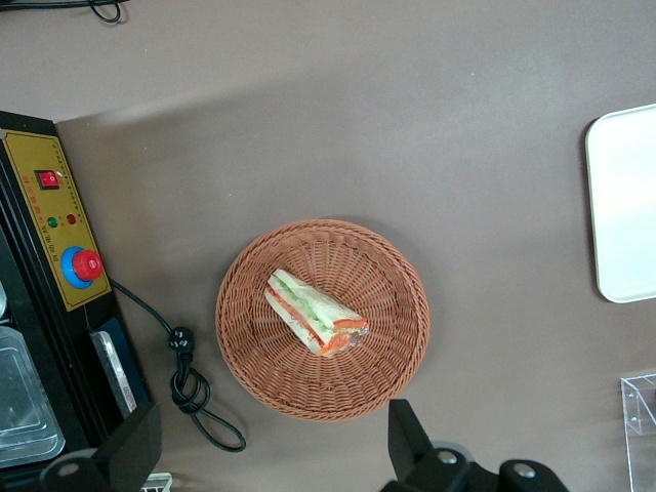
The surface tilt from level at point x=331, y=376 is 19°.
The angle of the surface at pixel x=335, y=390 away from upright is 47°.
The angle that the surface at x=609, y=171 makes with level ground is 1°.
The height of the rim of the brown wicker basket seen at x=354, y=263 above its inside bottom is 42 mm.
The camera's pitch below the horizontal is 81°.
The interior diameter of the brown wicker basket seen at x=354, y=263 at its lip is 267 mm.
